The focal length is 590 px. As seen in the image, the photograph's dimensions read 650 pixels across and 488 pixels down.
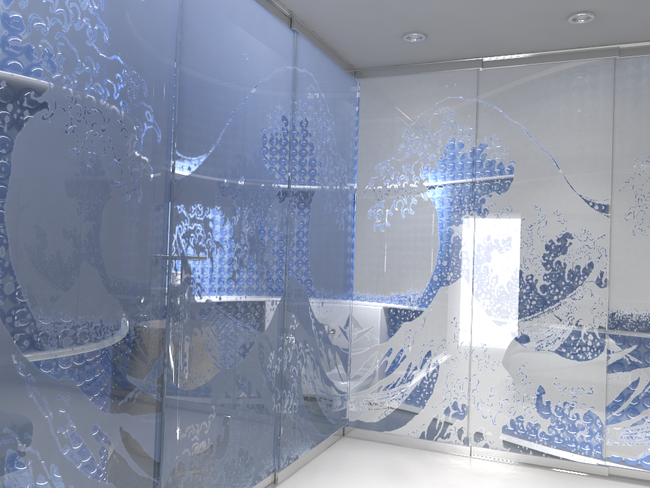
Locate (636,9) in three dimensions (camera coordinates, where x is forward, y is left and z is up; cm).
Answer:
(323, -171, 128)

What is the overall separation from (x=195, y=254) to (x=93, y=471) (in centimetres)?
97

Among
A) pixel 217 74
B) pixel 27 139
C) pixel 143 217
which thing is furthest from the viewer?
pixel 217 74

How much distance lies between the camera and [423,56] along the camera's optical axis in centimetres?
410

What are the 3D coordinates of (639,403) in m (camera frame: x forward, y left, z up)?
(3.68, -1.97, -1.00)

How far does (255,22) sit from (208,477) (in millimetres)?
2310

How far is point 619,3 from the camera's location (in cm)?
316

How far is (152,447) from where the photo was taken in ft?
8.10

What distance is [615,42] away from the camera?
3.72 m

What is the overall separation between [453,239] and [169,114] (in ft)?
7.52

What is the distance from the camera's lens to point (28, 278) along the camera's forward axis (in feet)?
6.21

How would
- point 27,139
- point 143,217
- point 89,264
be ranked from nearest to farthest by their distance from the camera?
point 27,139 → point 89,264 → point 143,217

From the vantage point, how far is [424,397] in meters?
4.16

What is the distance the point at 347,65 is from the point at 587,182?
184 cm

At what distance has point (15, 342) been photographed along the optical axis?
6.08 ft

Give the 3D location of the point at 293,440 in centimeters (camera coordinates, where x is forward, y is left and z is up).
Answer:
(361, 19, -120)

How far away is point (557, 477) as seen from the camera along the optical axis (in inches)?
146

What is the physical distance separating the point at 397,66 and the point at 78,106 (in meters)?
2.77

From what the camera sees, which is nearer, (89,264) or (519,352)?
(89,264)

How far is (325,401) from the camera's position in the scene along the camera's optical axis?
13.3 ft

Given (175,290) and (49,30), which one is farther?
(175,290)

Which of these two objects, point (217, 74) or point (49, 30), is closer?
point (49, 30)

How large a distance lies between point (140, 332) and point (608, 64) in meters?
3.30
